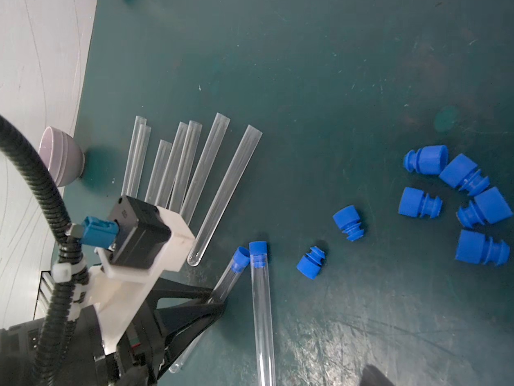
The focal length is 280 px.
- How much should the hand move in the plane perpendicular to the gripper's axis to point right at the blue stopper located at 417,205, in cm? Count right and up as positive.
= 9.9, 2.5
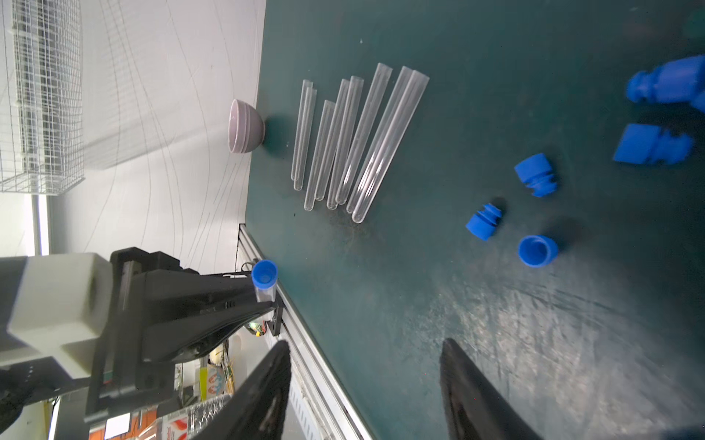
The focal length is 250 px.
- How much should the hand move in the plane perpendicular to the gripper's axis to point right at the blue stopper located at 539,251, in cm? Positive means right and up.
= 10.1, 0.7
